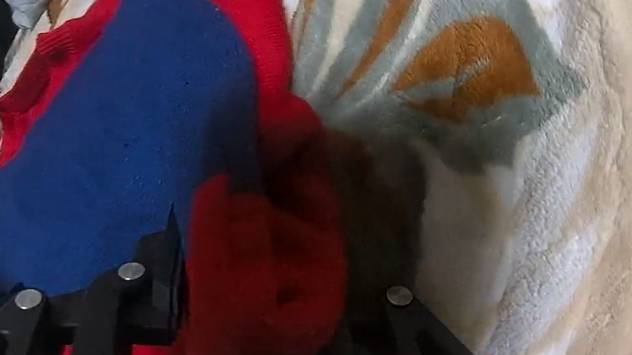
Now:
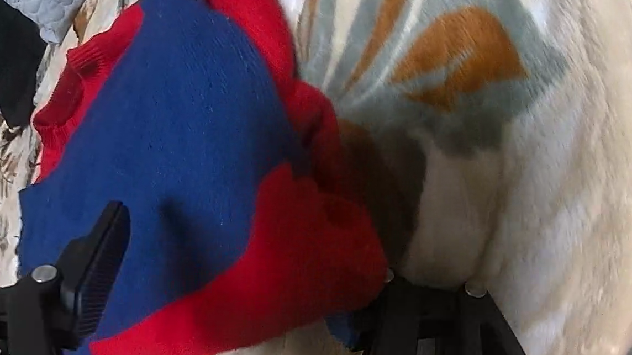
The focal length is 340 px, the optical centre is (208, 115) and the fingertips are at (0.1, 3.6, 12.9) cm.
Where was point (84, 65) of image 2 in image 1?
[53, 51]
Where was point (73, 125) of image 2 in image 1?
[35, 114]
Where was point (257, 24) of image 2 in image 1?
[248, 18]
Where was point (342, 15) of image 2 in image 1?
[341, 15]
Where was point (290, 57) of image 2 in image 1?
[283, 54]
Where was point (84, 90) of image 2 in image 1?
[50, 78]
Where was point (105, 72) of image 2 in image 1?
[75, 60]
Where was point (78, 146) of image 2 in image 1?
[39, 136]
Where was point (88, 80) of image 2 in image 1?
[56, 68]
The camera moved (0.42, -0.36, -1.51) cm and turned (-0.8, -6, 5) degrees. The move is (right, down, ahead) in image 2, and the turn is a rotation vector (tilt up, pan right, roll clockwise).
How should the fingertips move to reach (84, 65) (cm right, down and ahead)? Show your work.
In image 1: (53, 51)
Lens distortion: too large to triangulate
Estimated depth ~ 30.5 cm
Right of the camera ~ -11.7 cm
Down from the camera ~ -4.7 cm
Offset = (right, down, depth) - fingertips = (-11.7, -4.7, 30.5) - (0.1, 3.6, 12.9) = (-11.8, -8.3, 17.6) cm
Between the fingers? no
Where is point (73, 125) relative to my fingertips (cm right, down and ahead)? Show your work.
In image 1: (35, 114)
Lens distortion: too large to triangulate
Estimated depth ~ 34.3 cm
Right of the camera ~ -14.4 cm
Down from the camera ~ 1.1 cm
Offset = (right, down, depth) - fingertips = (-14.4, 1.1, 34.3) - (0.1, 3.6, 12.9) = (-14.5, -2.5, 21.4) cm
Between the fingers? no
